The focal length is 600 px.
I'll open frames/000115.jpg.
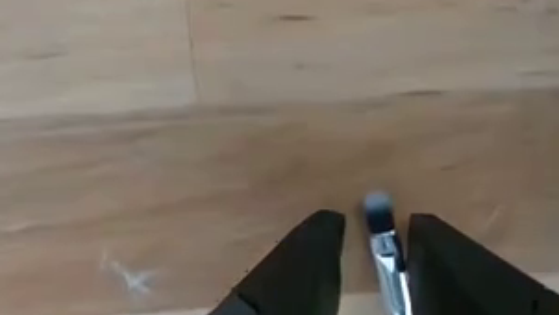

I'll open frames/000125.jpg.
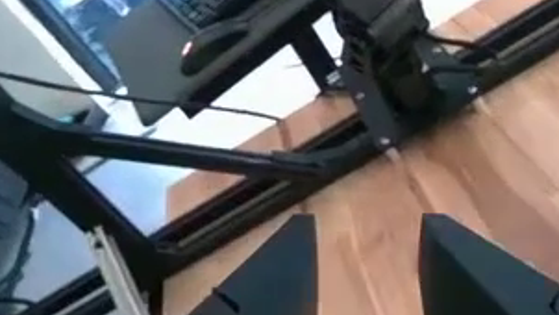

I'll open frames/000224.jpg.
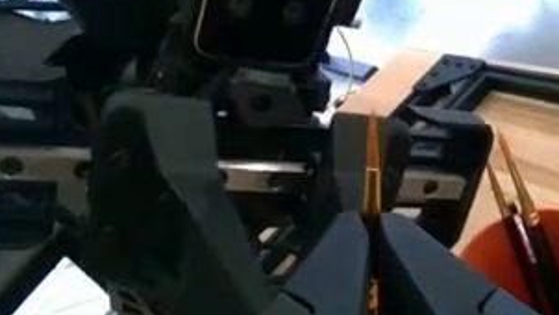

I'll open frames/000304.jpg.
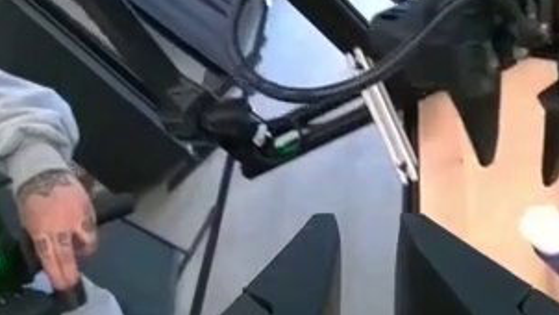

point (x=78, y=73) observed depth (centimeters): 271.1
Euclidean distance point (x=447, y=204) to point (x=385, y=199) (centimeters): 129.5
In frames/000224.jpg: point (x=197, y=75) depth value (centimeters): 20.2
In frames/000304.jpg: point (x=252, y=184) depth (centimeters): 247.3
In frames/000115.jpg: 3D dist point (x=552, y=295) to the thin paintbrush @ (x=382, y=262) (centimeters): 3.5
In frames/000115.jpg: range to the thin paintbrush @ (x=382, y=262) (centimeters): 10.2
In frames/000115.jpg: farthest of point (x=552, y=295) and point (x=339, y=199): point (x=339, y=199)
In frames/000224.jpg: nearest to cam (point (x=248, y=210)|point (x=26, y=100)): point (x=26, y=100)
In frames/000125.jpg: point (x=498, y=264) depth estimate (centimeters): 8.0
